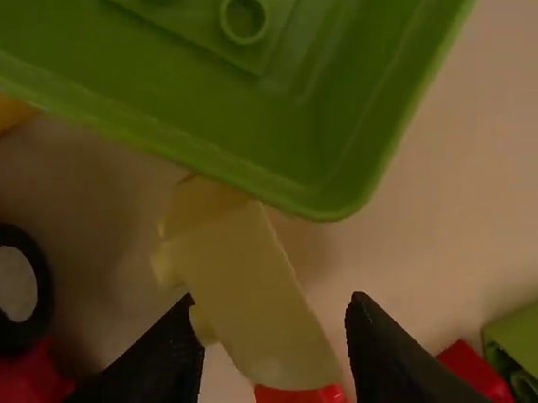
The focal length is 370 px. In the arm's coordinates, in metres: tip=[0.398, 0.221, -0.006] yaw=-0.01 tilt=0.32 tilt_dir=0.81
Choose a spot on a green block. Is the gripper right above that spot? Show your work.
Green block: pixel (536, 341)
Where the gripper would land: (274, 313)
Gap right in the picture: about 0.090 m
Gap up in the picture: about -0.026 m
Picture right, in the arm's axes = (cos(yaw), sin(yaw)) = (cos(-0.01), sin(-0.01)) = (1.000, -0.010)
Picture up, in the arm's axes = (-sin(yaw), cos(yaw)) = (0.010, 1.000)
Move = gap right * picture right + gap up * picture up = 0.090 * (1.000, -0.010) + (-0.026) * (0.010, 1.000) = (0.090, -0.027) m
New position = tip + move = (0.398, 0.221) + (0.090, -0.027) = (0.488, 0.194) m
Distance to move = sqrt(0.090^2 + (-0.027)^2) = 0.094 m
Lined up (within 0.02 m)? 0.094 >= 0.02, so no
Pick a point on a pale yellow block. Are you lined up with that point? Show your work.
Pale yellow block: pixel (245, 289)
Where the gripper would land: (274, 313)
Gap right in the picture: about -0.010 m
Gap up in the picture: about 0.020 m
Picture right, in the arm's axes = (cos(yaw), sin(yaw)) = (cos(-0.01), sin(-0.01)) = (1.000, -0.010)
Picture up, in the arm's axes = (-sin(yaw), cos(yaw)) = (0.010, 1.000)
Move = gap right * picture right + gap up * picture up = -0.010 * (1.000, -0.010) + 0.020 * (0.010, 1.000) = (-0.010, 0.020) m
New position = tip + move = (0.398, 0.221) + (-0.010, 0.020) = (0.388, 0.241) m
Distance to move = sqrt((-0.010)^2 + 0.020^2) = 0.022 m
Lined up (within 0.02 m)? 0.022 >= 0.02, so no
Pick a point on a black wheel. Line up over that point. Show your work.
Black wheel: pixel (12, 285)
Where the gripper would land: (274, 313)
Gap right in the picture: about -0.057 m
Gap up in the picture: about 0.015 m
Picture right, in the arm's axes = (cos(yaw), sin(yaw)) = (cos(-0.01), sin(-0.01)) = (1.000, -0.010)
Picture up, in the arm's axes = (-sin(yaw), cos(yaw)) = (0.010, 1.000)
Move = gap right * picture right + gap up * picture up = -0.057 * (1.000, -0.010) + 0.015 * (0.010, 1.000) = (-0.057, 0.016) m
New position = tip + move = (0.398, 0.221) + (-0.057, 0.016) = (0.341, 0.237) m
Distance to move = sqrt((-0.057)^2 + 0.016^2) = 0.059 m
Lined up before moving (within 0.02 m)? 0.059 >= 0.02, so no
